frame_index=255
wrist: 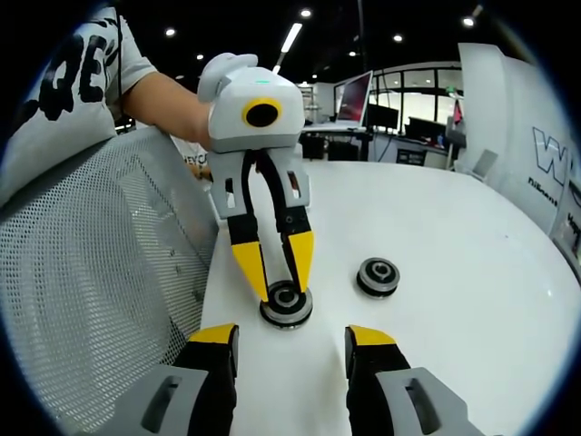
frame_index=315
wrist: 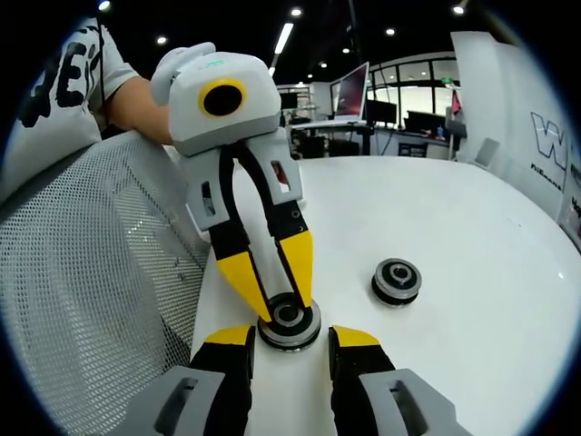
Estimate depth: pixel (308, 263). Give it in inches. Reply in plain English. The range from the camera to pixel (308, 263) is 4.6 in.
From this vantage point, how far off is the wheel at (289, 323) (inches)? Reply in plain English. The depth of the wheel at (289, 323) is 4.4 in.
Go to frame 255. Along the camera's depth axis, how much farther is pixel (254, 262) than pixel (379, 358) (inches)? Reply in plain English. The depth gap between pixel (379, 358) and the farther pixel (254, 262) is 2.8 in.
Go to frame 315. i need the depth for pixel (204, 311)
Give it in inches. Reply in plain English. The camera's distance to pixel (204, 311) comes out to 5.6 in.
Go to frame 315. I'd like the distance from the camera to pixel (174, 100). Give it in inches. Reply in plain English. The camera is separated from pixel (174, 100) by 2.8 in.
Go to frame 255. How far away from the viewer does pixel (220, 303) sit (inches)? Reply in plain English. Pixel (220, 303) appears at a camera distance of 6.4 in.
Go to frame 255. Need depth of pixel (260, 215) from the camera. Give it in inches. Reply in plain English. As far as I can tell, pixel (260, 215) is 11.6 in from the camera.
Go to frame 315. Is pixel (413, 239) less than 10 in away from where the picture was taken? Yes.
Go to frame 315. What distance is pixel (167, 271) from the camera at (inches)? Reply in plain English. The z-distance from the camera to pixel (167, 271) is 7.6 in.
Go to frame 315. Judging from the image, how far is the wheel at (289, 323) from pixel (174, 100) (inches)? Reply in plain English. The distance of the wheel at (289, 323) from pixel (174, 100) is about 5.8 in.
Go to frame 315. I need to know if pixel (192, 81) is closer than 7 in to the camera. Yes.
